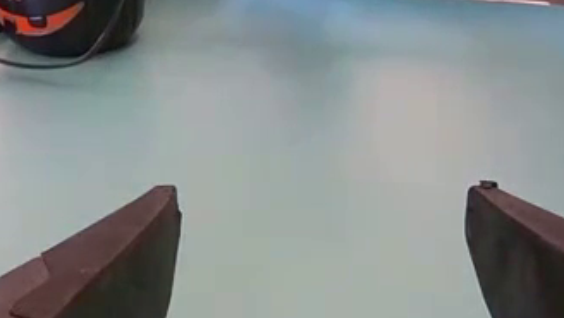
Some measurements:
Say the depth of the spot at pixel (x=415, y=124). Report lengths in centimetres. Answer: 46 cm
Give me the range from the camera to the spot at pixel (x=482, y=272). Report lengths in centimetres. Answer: 10 cm
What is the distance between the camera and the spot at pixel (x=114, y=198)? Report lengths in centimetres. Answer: 35 cm
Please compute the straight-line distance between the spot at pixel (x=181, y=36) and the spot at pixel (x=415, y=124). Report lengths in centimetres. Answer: 28 cm
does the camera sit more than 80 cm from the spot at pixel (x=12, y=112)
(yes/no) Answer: No
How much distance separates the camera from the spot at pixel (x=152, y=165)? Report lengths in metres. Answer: 0.39 m
